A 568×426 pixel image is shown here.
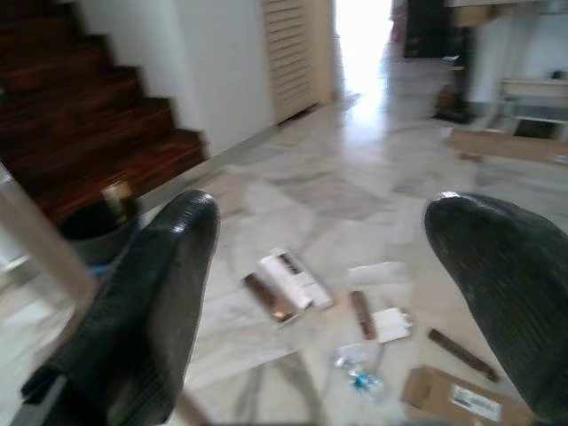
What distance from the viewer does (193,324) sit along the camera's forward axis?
8.0 cm

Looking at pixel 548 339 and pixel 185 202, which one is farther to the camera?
pixel 185 202

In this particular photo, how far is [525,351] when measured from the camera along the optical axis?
6.8 cm

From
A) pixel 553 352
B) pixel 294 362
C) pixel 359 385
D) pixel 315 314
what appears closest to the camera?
pixel 553 352

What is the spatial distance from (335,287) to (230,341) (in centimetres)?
38.5

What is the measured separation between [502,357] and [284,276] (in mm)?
1182

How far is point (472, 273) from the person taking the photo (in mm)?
83

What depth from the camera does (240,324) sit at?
3.685 ft

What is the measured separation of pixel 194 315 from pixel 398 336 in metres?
1.044

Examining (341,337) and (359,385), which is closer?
(359,385)

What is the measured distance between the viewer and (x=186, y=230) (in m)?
0.078

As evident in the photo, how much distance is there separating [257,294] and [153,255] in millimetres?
1131

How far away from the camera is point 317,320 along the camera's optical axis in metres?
1.101

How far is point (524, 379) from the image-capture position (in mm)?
70

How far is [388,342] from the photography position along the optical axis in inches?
39.81

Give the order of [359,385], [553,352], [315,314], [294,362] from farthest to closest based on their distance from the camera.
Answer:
1. [315,314]
2. [294,362]
3. [359,385]
4. [553,352]

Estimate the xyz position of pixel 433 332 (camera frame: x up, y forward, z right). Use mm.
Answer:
(-338, 1014, 421)

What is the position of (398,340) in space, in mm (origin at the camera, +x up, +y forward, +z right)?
(-360, 1013, 319)

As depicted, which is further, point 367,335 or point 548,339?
point 367,335

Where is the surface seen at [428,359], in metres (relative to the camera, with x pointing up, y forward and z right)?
(-0.392, 0.954, 0.382)

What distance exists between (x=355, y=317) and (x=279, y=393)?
32.3cm

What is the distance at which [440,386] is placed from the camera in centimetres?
88.6

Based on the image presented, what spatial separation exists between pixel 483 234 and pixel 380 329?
104.1 cm
